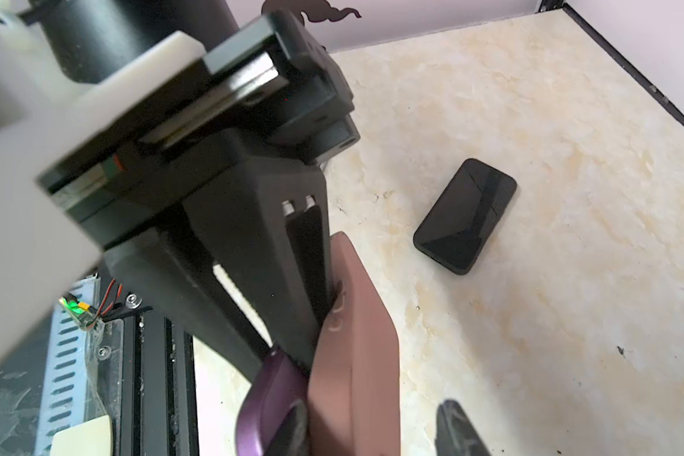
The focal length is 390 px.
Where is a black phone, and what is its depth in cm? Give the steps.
Pixel: (457, 226)
Opposite edges: (438, 198), (493, 231)
Size in the image = sqrt((493 - 438)^2 + (231 - 198)^2) = 64 px
Real size: about 7.4 cm
Depth = focal length * real size / size in the image = 390 * 7.4 / 64 = 45.1 cm
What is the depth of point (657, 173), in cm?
52.7
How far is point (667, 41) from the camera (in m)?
0.62
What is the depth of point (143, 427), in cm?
35.0
